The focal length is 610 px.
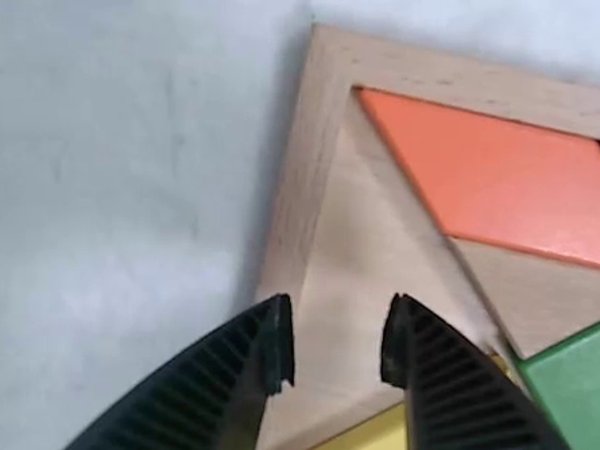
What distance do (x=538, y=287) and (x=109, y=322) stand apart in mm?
96

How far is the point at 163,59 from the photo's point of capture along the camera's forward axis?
0.13 m

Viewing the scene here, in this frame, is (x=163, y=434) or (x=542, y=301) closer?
(x=163, y=434)

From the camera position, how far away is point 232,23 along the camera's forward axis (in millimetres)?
123

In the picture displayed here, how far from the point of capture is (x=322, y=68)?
117mm

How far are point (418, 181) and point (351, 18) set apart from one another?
0.04m

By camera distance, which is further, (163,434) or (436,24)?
(436,24)

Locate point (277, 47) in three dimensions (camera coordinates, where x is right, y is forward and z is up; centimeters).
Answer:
(-0.5, 12.4, 3.6)

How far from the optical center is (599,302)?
124 millimetres

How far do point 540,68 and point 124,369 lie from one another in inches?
4.52

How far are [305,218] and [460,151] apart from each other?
0.03 m

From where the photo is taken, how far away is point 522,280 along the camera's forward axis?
0.12m

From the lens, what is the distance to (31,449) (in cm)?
15.5

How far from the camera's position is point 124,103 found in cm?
12.9

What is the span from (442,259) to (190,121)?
6.2 centimetres

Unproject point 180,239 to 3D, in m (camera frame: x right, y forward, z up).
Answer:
(-0.027, 0.137, -0.003)

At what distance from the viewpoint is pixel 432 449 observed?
81 mm

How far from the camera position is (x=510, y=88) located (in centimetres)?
11.5

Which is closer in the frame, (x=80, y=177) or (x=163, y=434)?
(x=163, y=434)

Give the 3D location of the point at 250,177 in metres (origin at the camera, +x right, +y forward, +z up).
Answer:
(-0.011, 0.132, 0.010)

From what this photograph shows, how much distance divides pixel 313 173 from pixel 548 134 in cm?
4.6

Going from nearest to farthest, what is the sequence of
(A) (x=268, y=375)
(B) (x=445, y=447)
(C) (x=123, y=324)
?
1. (B) (x=445, y=447)
2. (A) (x=268, y=375)
3. (C) (x=123, y=324)

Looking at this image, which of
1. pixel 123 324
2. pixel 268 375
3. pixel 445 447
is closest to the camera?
pixel 445 447
